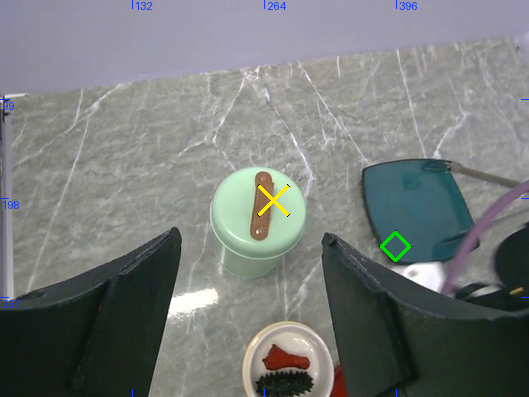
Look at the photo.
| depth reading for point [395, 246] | 515 mm |
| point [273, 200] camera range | 361 mm |
